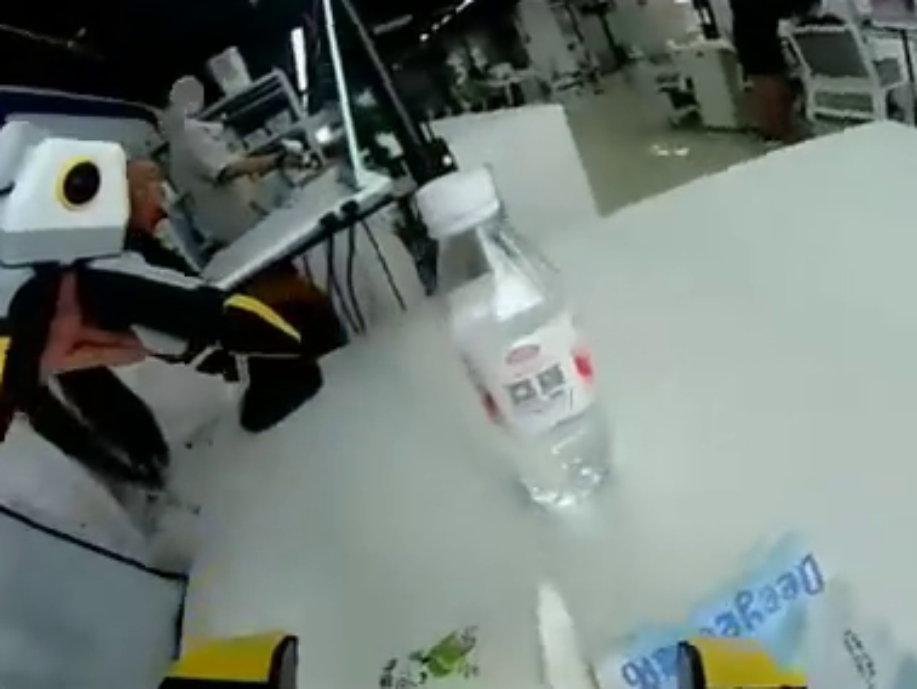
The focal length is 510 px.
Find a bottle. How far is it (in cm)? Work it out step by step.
Pixel: (522, 350)
Edges: (461, 359), (569, 315)
Span in the image = √((569 − 461)² + (359 − 315)²) = 117 px
Actual span ≈ 4.9 cm
Distance = focal length × actual span / span in the image = 510 × 4.9 / 117 = 21.4 cm
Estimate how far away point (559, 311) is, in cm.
20.5
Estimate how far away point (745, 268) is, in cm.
38.4
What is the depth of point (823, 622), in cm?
15.7
